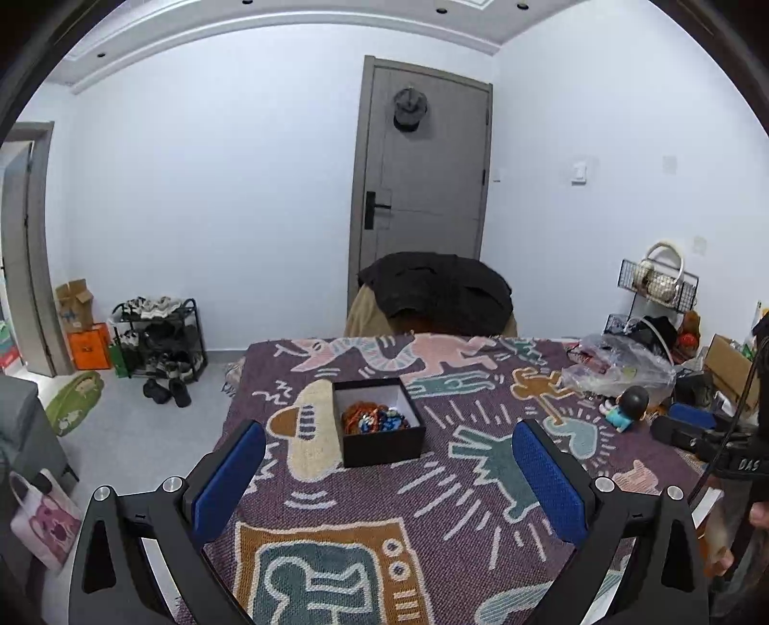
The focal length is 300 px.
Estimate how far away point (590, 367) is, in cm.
54.8
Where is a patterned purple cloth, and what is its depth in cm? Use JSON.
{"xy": [447, 537], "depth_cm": 25.9}
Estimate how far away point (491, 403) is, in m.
0.492
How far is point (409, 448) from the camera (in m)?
0.356
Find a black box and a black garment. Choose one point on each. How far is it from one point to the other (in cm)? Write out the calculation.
Black box: at (375, 448), depth ≈ 34.1 cm
Black garment: at (455, 292), depth ≈ 88.1 cm
Offset in the image plane ≈ 34.8 cm
Depth offset = 88.1 − 34.1 = 54.0 cm
Total distance = √(offset in the image plane² + depth offset²) = √(34.8² + 54.0²) = 64.2 cm
